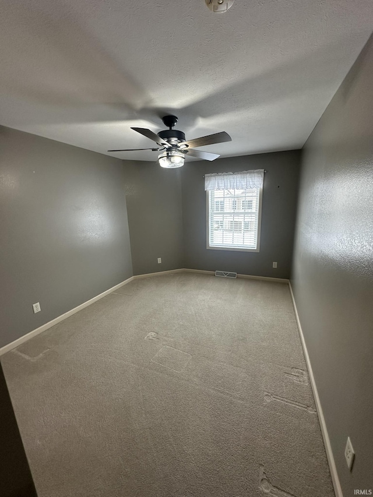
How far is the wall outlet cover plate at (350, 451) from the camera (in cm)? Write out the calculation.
Endpoints: (348, 436), (351, 470)
True size: about 16.5 cm
Apparent size = sqrt((351 - 348)^2 + (470 - 436)^2) = 34 px
Focal length: about 200 px
Distance from the camera = focal length * true size / apparent size = 200 * 16.5 / 34 = 97.1 cm
